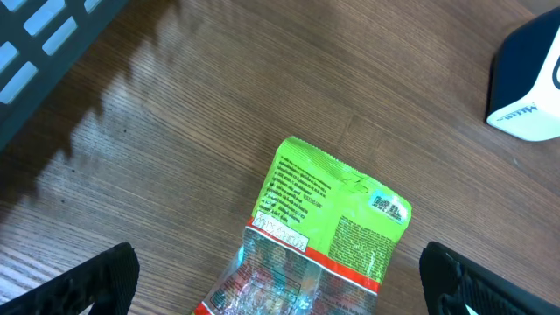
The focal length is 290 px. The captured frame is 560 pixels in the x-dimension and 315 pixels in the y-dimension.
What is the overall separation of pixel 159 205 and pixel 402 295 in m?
0.23

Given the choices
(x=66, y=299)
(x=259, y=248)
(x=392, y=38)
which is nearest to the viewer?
(x=66, y=299)

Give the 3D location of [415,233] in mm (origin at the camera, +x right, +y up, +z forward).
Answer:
(131, -73, 275)

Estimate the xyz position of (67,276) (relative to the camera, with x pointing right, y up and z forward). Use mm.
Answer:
(-53, -29, 69)

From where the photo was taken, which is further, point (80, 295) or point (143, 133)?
point (143, 133)

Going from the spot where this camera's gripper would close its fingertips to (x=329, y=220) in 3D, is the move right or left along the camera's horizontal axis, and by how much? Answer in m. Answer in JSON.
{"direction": "right", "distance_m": 0.041}

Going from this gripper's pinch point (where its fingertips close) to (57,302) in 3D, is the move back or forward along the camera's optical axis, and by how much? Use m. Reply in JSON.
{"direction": "back", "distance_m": 0.032}

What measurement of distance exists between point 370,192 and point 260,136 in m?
0.11

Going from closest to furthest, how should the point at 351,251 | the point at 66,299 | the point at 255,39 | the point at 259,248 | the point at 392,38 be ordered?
the point at 66,299
the point at 259,248
the point at 351,251
the point at 255,39
the point at 392,38

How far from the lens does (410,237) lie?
0.896ft

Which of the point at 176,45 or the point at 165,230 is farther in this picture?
the point at 176,45

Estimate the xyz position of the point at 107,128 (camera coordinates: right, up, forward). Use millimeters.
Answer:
(-132, 23, 214)

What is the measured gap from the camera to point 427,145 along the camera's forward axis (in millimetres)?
298

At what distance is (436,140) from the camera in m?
0.30

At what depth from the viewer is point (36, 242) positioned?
0.623 ft

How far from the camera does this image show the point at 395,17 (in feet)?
1.04

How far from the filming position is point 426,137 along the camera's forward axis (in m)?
0.30

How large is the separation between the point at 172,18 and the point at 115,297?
0.23 meters

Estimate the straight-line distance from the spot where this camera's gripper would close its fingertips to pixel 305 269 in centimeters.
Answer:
13.1

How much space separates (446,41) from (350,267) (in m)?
0.28

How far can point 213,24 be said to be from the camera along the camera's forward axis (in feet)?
0.83

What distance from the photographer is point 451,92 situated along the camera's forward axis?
0.32 meters

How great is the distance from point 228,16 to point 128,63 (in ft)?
0.32

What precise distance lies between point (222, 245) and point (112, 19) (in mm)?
203

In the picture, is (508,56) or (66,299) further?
(508,56)

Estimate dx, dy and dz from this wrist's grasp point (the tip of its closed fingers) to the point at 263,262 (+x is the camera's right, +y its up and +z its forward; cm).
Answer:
(-1.2, -4.2, 11.0)

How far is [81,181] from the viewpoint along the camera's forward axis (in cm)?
20.3
